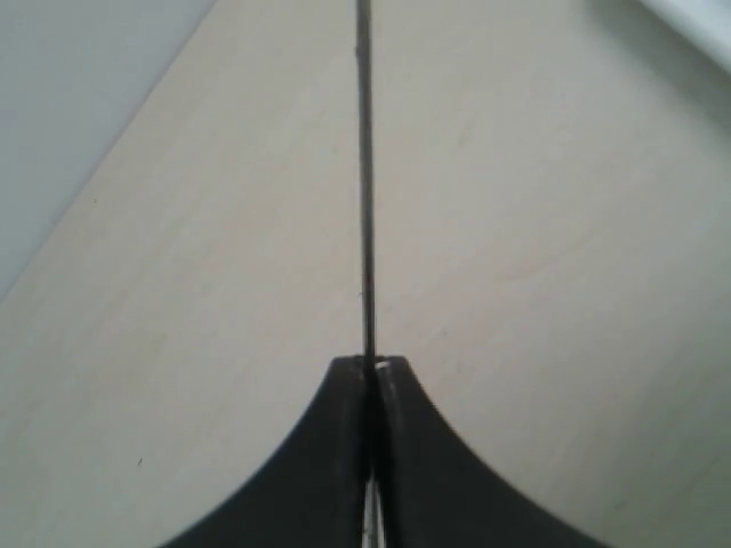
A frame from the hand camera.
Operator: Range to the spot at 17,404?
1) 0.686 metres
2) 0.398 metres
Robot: 2
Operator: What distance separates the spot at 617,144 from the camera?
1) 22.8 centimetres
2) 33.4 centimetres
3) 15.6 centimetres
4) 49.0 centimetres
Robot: 1
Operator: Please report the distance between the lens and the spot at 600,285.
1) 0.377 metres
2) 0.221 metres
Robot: 2
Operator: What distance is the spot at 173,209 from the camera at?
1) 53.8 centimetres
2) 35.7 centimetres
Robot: 2
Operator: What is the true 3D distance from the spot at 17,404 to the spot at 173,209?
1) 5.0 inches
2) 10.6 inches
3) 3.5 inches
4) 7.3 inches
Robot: 4
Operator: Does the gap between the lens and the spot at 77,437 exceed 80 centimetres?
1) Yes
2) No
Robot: 2
